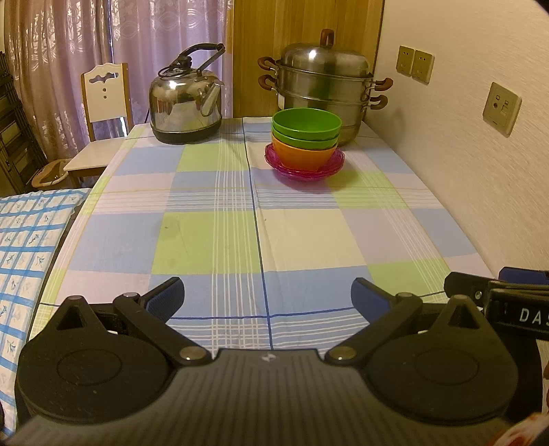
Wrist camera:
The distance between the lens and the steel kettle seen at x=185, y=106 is 62.5 centimeters.
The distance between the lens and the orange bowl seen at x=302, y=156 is 50.0 centimeters.
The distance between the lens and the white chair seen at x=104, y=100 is 132.3 centimeters.
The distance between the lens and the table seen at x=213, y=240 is 43.1 centimeters.
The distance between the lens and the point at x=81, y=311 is 6.9 centimeters.
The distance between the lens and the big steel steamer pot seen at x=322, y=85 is 57.4 centimeters.
